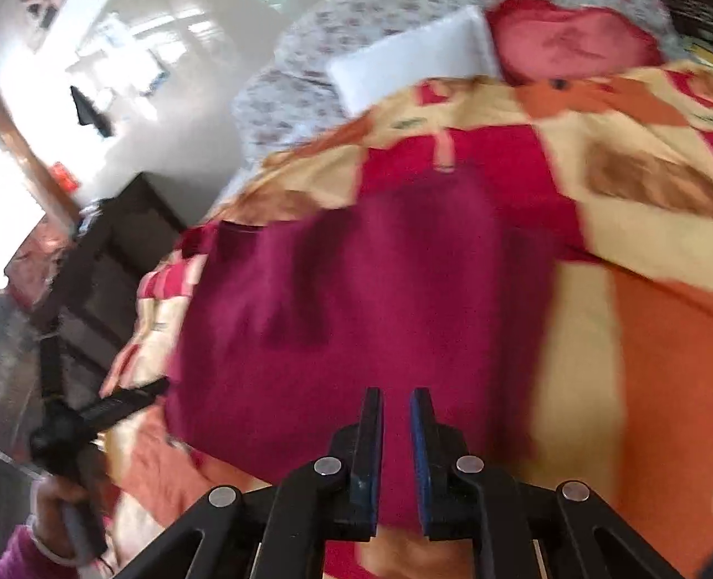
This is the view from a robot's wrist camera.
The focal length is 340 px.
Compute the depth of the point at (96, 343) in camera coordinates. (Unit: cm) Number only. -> 180
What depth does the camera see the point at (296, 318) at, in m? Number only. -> 0.27
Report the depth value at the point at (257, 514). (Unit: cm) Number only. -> 6
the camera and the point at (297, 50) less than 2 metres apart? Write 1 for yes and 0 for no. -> 1
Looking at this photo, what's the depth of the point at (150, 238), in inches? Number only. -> 77
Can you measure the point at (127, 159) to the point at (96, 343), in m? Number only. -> 1.20
